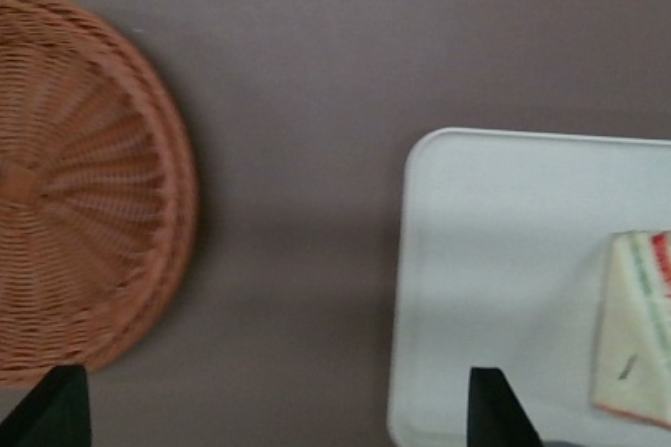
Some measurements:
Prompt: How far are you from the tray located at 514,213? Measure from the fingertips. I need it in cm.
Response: 36.3 cm

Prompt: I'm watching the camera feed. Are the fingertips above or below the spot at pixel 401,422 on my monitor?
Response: above

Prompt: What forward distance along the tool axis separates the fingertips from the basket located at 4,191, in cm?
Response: 34.2 cm

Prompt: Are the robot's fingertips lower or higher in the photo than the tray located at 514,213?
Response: lower

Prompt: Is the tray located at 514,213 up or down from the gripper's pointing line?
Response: down

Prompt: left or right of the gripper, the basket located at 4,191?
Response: left

